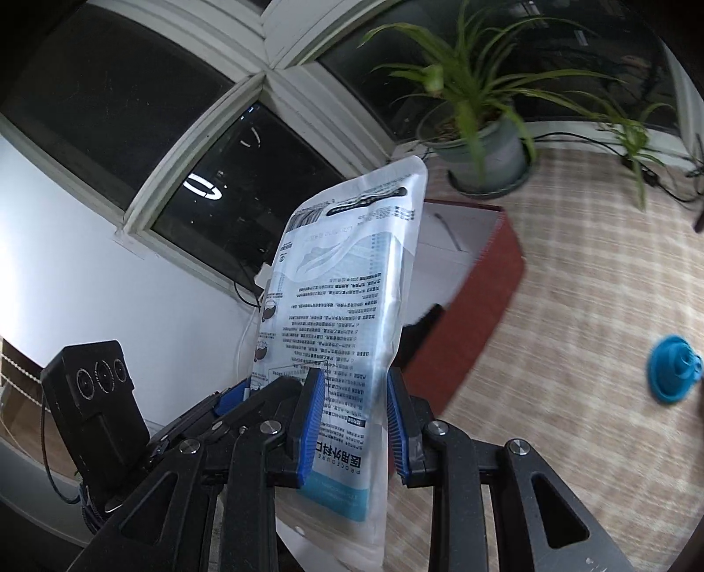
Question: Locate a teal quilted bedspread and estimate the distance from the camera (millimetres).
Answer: Teal quilted bedspread not found

